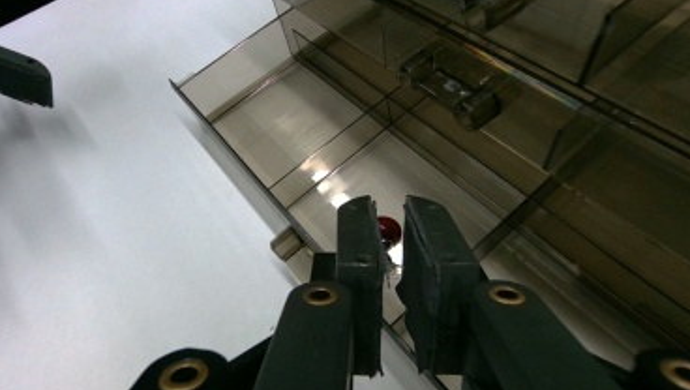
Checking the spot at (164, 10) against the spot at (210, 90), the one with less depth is the spot at (210, 90).
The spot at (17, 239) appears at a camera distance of 19.9 cm.
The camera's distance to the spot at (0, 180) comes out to 22.4 cm.
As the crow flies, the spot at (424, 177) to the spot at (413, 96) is 3.5 cm.
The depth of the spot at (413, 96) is 16.0 cm.
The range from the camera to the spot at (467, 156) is 15.5 cm.
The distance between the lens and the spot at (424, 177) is 17.4 cm.
